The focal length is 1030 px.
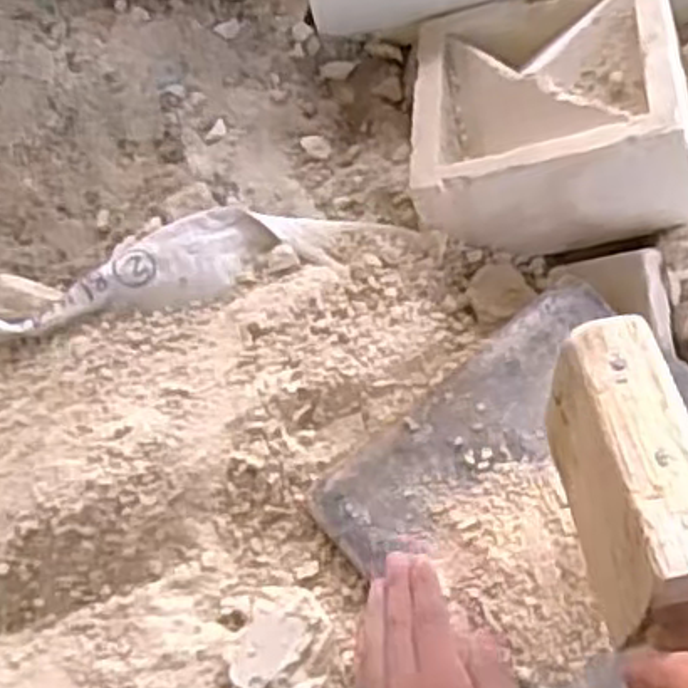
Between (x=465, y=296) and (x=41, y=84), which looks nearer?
(x=465, y=296)

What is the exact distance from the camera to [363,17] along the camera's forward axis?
0.827 metres

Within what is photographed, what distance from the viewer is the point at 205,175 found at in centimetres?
79.8

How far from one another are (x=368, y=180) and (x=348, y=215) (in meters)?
0.036

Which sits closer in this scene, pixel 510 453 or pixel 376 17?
pixel 510 453

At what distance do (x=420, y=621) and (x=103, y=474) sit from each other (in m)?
0.216

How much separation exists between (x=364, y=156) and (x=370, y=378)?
8.65 inches

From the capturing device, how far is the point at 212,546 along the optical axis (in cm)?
64.1

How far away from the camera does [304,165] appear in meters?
0.819

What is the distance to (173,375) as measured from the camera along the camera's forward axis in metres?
0.701

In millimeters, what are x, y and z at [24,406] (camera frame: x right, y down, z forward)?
(-216, 42, 713)

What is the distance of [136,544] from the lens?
2.063 ft

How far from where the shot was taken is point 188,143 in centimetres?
82.8

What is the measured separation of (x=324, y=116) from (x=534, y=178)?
0.720ft

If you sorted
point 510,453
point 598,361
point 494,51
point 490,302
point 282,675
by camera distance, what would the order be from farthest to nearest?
point 494,51 → point 490,302 → point 510,453 → point 282,675 → point 598,361

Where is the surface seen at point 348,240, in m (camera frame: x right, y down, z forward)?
(0.003, -0.078, 0.773)

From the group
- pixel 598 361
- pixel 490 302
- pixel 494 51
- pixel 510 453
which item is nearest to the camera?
pixel 598 361

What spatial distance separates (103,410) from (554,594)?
307 millimetres

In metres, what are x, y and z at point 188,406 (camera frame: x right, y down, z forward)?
(-0.100, 0.040, 0.675)

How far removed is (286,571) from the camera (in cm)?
64.0

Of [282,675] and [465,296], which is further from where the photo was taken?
[465,296]

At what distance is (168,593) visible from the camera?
2.060 feet

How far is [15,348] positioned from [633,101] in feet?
1.584
